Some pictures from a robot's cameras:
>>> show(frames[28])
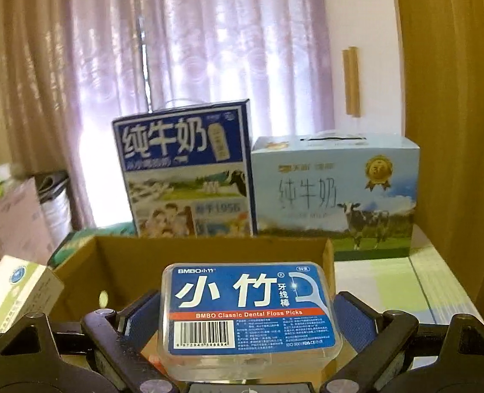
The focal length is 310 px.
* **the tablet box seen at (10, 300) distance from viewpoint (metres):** 0.17
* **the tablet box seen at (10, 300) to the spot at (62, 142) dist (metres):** 1.56
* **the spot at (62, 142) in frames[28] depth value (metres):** 1.47
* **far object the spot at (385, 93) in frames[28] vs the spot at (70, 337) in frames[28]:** spot at (385, 93) in frames[28]
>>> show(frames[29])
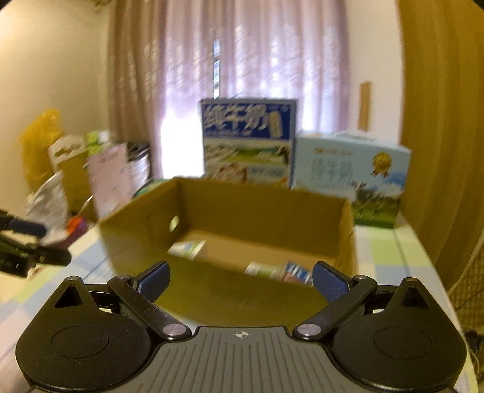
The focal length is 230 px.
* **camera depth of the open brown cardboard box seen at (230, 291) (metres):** 0.22
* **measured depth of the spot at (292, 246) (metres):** 0.42
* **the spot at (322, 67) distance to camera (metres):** 1.16
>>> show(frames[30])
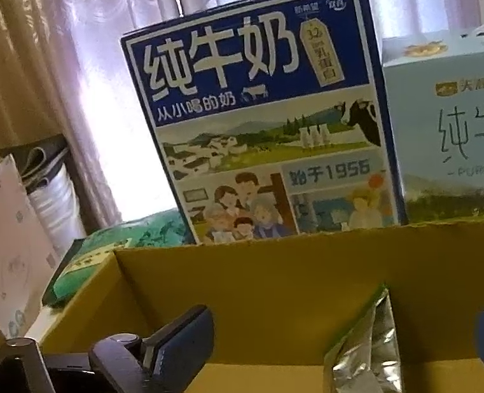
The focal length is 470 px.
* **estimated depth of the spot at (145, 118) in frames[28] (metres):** 0.48
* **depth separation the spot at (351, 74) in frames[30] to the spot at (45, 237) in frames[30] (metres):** 0.98
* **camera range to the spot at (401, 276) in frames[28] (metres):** 0.46
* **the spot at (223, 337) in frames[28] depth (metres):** 0.11
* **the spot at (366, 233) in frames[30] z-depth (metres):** 0.29
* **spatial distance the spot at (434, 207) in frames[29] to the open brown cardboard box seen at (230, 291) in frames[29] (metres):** 0.72
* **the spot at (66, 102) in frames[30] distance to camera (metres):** 1.49
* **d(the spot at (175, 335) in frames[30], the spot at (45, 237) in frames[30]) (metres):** 1.40
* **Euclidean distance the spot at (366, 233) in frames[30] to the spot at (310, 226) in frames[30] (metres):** 0.17
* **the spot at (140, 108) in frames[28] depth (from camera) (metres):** 1.40
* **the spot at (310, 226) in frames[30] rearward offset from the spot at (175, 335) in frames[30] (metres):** 0.36
